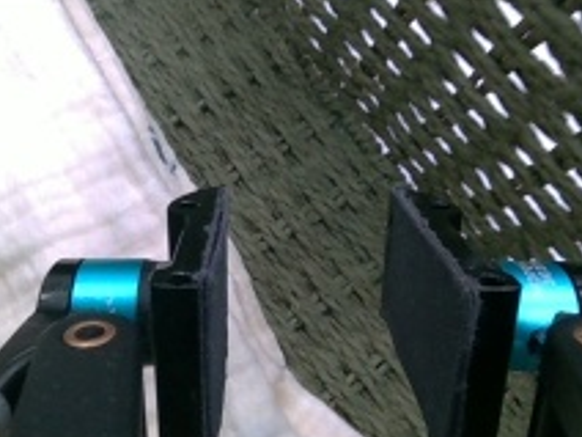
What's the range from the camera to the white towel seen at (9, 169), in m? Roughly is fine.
~0.15 m
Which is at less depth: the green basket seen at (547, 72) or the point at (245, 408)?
the green basket seen at (547, 72)
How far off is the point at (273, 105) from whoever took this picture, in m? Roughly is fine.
~0.20 m
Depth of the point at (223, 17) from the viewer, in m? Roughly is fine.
~0.20 m
